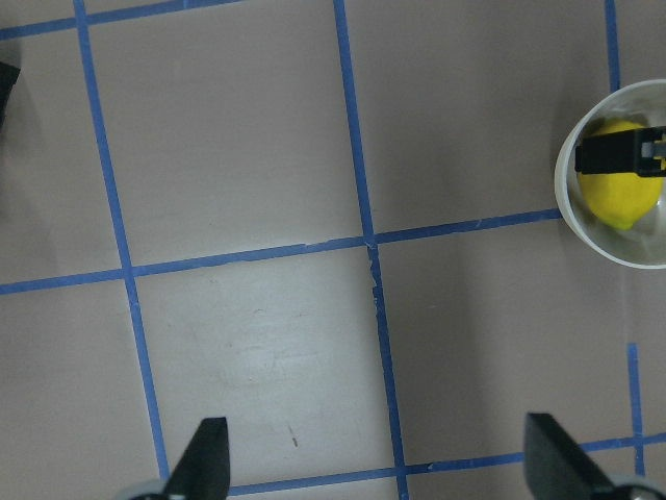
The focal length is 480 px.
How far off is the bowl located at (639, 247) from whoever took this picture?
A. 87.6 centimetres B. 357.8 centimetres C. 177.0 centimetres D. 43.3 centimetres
D.
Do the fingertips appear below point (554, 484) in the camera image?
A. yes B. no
B.
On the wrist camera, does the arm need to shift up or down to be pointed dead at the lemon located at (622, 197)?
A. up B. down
A.
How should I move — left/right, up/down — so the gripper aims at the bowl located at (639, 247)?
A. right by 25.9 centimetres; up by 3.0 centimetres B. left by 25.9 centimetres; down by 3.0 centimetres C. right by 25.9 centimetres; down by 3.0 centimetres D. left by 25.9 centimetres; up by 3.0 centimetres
A.
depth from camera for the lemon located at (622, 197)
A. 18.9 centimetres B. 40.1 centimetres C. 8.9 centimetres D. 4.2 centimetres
B.
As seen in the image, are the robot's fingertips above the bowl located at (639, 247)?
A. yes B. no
B.
